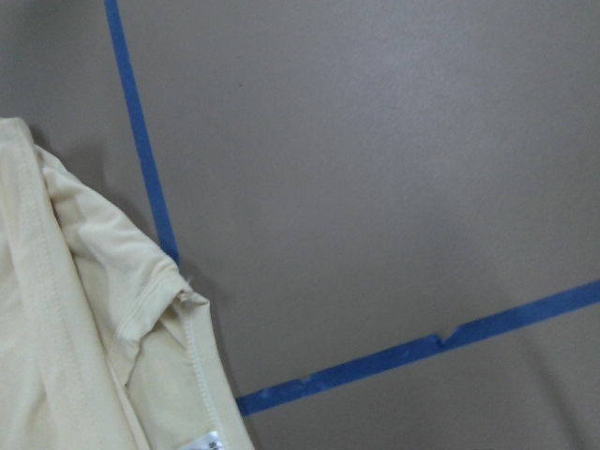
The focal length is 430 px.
As seen in the photo, which lies farther from the camera: point [139, 306] or point [8, 117]?
point [8, 117]
Seen from the camera, which is farther off, point [471, 323] or point [149, 123]?
point [149, 123]
How far from the camera would you say point [475, 309] is?
about 220 millimetres
Depth reading at point [485, 111]?
about 243 millimetres
What's the camera's distance to point [187, 89]?
about 290 millimetres
what is distance between point [471, 323] and point [149, 123]
about 233 millimetres
